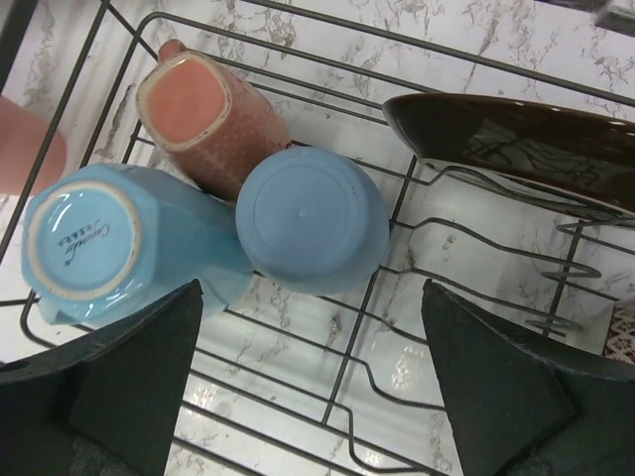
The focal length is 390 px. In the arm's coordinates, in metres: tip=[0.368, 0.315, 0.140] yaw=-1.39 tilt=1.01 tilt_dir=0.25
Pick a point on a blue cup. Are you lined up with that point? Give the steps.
Blue cup: pixel (312, 213)
Spot straight below the gripper: (312, 292)
Gap right in the picture ≈ 0.001 m
Gap up in the picture ≈ 0.030 m
Picture right, in the arm's axes = (cos(yaw), sin(yaw)) = (cos(-1.39), sin(-1.39)) = (0.180, -0.984)
Picture up, in the arm's axes = (-sin(yaw), cos(yaw)) = (0.984, 0.180)
Move = gap right · picture right + gap up · picture up = 0.001 · (0.180, -0.984) + 0.030 · (0.984, 0.180) = (0.030, 0.004) m
Target = tip + move = (0.368, 0.315) + (0.030, 0.004) = (0.398, 0.319) m
Distance to move = √(0.030² + 0.004²) = 0.030 m
Lined up (within 0.02 m)? 0.030 ≥ 0.02, so no
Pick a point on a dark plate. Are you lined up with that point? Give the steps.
Dark plate: pixel (571, 154)
Spot straight below the gripper: (312, 292)
Gap right in the picture ≈ 0.092 m
Gap up in the picture ≈ 0.047 m
Picture right, in the arm's axes = (cos(yaw), sin(yaw)) = (cos(-1.39), sin(-1.39)) = (0.180, -0.984)
Picture up, in the arm's axes = (-sin(yaw), cos(yaw)) = (0.984, 0.180)
Move = gap right · picture right + gap up · picture up = 0.092 · (0.180, -0.984) + 0.047 · (0.984, 0.180) = (0.063, -0.082) m
Target = tip + move = (0.368, 0.315) + (0.063, -0.082) = (0.431, 0.233) m
Distance to move = √(0.063² + (-0.082)²) = 0.103 m
Lined up (within 0.02 m)? 0.103 ≥ 0.02, so no
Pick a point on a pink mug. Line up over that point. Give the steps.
Pink mug: pixel (216, 128)
Spot straight below the gripper: (312, 292)
Gap right in the picture ≈ -0.043 m
Gap up in the picture ≈ 0.073 m
Picture right, in the arm's axes = (cos(yaw), sin(yaw)) = (cos(-1.39), sin(-1.39)) = (0.180, -0.984)
Picture up, in the arm's axes = (-sin(yaw), cos(yaw)) = (0.984, 0.180)
Move = gap right · picture right + gap up · picture up = -0.043 · (0.180, -0.984) + 0.073 · (0.984, 0.180) = (0.064, 0.055) m
Target = tip + move = (0.368, 0.315) + (0.064, 0.055) = (0.432, 0.370) m
Distance to move = √(0.064² + 0.055²) = 0.084 m
Lined up before moving (within 0.02 m)? 0.084 ≥ 0.02, so no
